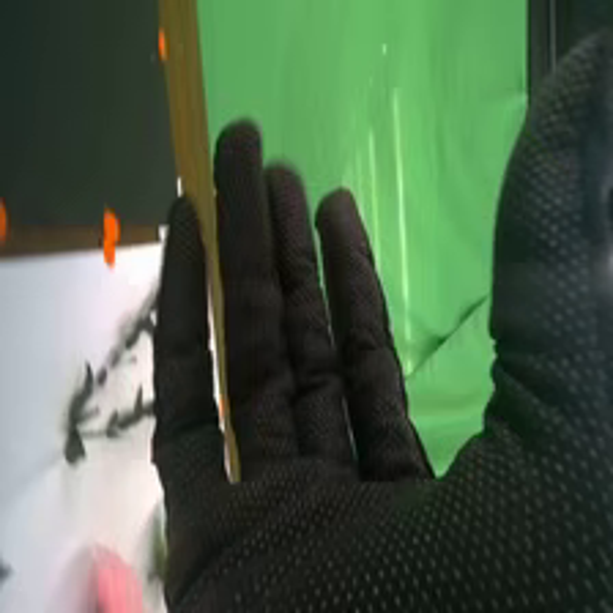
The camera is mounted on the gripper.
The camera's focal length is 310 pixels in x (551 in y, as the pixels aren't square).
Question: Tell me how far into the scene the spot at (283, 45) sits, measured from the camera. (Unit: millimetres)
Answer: Approx. 1174 millimetres

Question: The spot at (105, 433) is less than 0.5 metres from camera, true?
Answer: Yes

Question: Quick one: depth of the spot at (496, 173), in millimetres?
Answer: Approx. 1330 millimetres

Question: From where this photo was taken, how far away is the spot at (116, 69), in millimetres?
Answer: Approx. 260 millimetres

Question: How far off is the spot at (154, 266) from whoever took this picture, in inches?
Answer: Approx. 11.8 inches

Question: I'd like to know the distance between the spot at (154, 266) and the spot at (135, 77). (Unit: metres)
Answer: Approx. 0.101 metres

